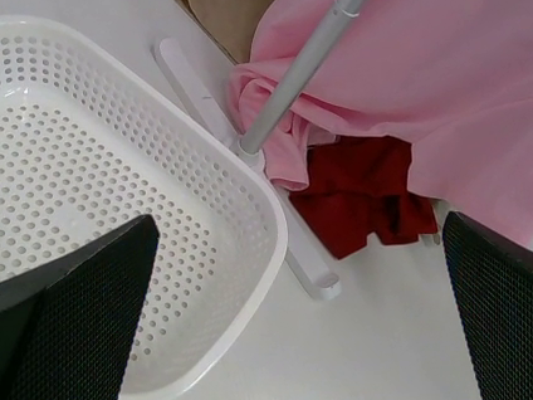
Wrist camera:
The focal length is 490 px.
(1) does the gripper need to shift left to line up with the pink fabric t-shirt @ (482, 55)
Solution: No
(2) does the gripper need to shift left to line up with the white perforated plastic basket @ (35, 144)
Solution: Yes
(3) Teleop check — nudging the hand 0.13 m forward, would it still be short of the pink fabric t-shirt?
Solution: Yes
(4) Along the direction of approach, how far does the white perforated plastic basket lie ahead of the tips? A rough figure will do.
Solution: Approximately 0.25 m
